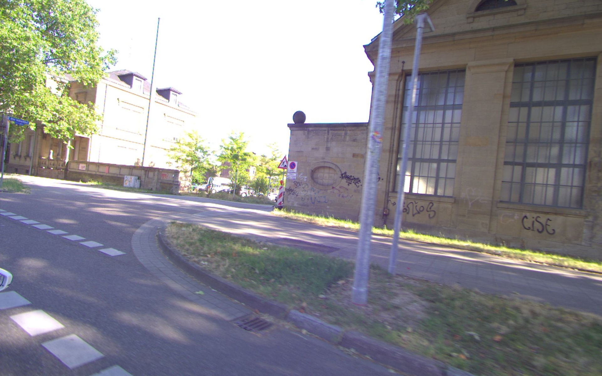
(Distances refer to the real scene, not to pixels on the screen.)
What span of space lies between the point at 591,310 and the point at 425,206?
818 centimetres

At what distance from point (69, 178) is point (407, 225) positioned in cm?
2912

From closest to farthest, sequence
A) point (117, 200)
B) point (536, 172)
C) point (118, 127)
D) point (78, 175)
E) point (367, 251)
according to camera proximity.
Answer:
point (367, 251) → point (536, 172) → point (117, 200) → point (78, 175) → point (118, 127)

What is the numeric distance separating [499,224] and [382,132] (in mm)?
10194

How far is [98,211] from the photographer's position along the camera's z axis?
9.93 m

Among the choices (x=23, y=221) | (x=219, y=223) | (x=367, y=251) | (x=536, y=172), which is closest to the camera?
(x=367, y=251)

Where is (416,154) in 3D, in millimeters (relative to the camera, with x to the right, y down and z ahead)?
(5081, -1801, 13731)

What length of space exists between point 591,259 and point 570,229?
109 cm

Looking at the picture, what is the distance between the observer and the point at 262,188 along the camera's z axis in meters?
31.3

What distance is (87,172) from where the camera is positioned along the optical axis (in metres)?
26.2

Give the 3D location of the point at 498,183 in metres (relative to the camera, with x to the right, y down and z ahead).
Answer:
(7.51, -0.48, 11.84)

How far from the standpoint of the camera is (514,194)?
11893 millimetres

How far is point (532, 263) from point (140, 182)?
910 inches

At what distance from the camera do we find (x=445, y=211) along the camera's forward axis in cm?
1268

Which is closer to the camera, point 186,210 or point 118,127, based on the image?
point 186,210

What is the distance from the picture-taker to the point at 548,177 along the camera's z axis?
11.3 meters

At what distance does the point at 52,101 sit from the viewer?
857 inches

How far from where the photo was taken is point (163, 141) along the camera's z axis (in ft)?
118

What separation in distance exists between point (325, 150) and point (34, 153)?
31.4m

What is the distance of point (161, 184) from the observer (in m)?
21.5

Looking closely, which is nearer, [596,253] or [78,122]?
[596,253]

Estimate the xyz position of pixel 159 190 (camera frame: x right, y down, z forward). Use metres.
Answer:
(-9.99, -0.42, 21.56)

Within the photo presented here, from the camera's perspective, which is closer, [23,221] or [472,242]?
[23,221]
